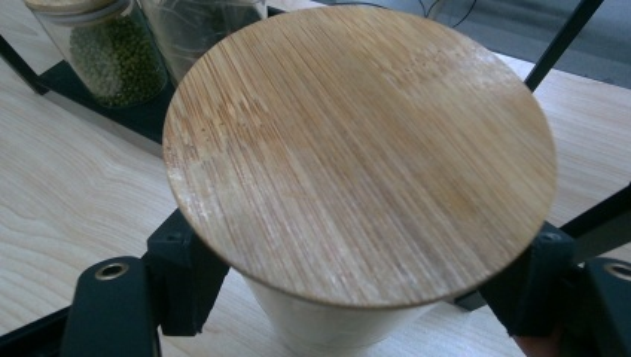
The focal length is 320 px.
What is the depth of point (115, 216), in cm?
22.6
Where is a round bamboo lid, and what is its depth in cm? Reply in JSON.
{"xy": [357, 149], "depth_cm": 6.4}
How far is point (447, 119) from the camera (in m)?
0.067
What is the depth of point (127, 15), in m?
0.224
